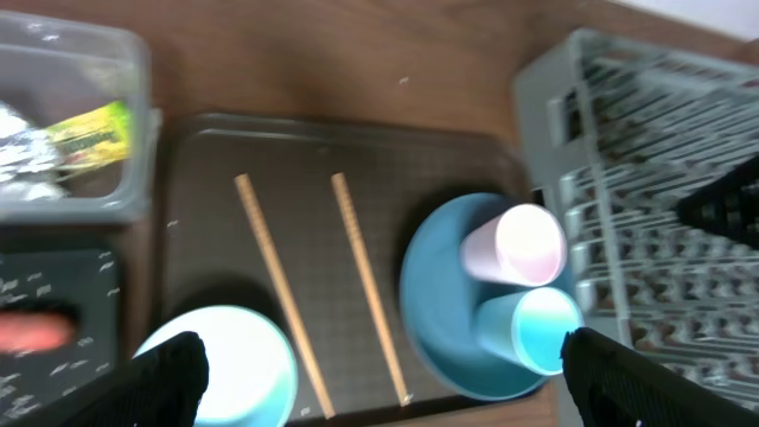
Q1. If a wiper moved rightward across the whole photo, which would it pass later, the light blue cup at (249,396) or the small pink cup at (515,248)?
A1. The small pink cup

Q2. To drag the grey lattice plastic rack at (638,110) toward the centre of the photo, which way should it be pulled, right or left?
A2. Left

